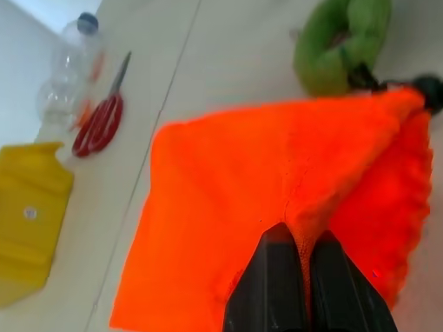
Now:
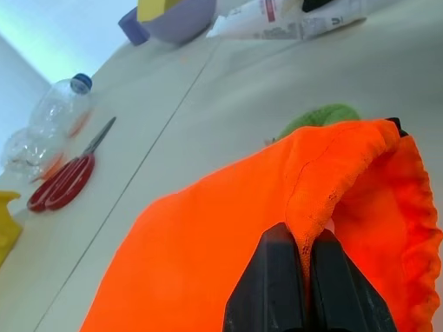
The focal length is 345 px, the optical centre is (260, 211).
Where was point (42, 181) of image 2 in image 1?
[78, 128]
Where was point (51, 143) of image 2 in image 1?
[77, 90]
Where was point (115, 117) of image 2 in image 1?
[130, 52]
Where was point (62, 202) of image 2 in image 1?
[102, 144]
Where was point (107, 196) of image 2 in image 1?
[142, 130]
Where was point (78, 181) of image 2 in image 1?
[112, 121]
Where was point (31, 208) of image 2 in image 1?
[77, 154]
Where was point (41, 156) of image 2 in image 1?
[71, 103]
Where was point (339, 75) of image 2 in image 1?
out of view
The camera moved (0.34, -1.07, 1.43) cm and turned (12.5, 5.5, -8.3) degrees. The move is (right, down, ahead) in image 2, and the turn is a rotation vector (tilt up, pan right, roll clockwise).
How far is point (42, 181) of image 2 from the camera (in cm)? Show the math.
In image 1: (78, 128)
Lens distortion: small
Without the rotation = (78, 128) rotated by (-12.5, -5.5, 8.3) degrees = (50, 174)
Parallax in x = 50 - 42 = 8 px, too small to triangulate
Estimated depth ≈ 44.6 cm
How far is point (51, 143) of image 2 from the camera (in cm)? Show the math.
In image 1: (77, 90)
Lens distortion: small
Without the rotation = (77, 90) rotated by (-12.5, -5.5, 8.3) degrees = (59, 139)
Parallax in x = 59 - 51 = 8 px, too small to triangulate
Estimated depth ≈ 47.0 cm
